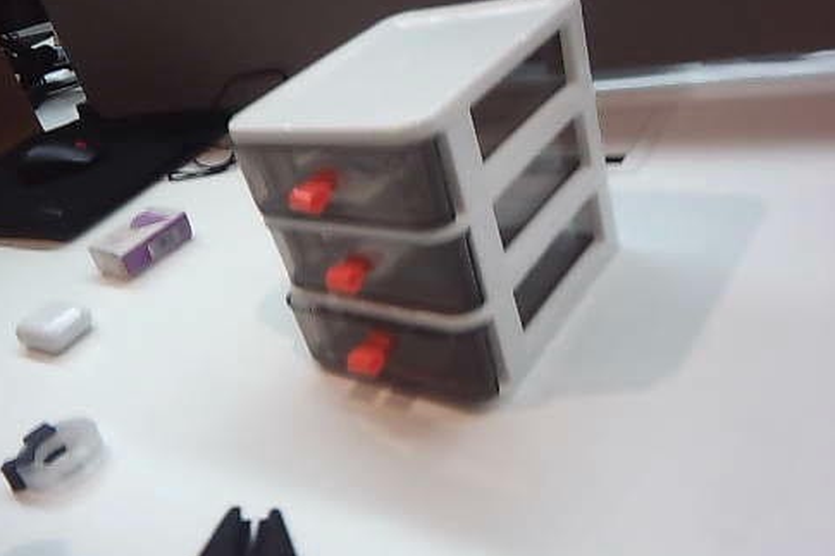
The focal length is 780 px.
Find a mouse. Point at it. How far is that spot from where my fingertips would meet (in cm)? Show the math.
Where the fingertips would meet: pixel (256, 541), depth: about 9.6 cm
Mouse: pixel (47, 160), depth: about 92.5 cm
Forward = object depth - fingertip depth = 92.5 - 9.6 = 82.9 cm
Right of the fingertips: about -32.4 cm
Down from the fingertips: about -12.7 cm
Distance = sqrt(forward^2 + right^2 + down^2) = sqrt(82.9^2 + (-32.4)^2 + (-12.7)^2) = 89.9 cm
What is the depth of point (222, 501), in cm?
40.8
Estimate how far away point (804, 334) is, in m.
0.383
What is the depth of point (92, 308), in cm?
64.9
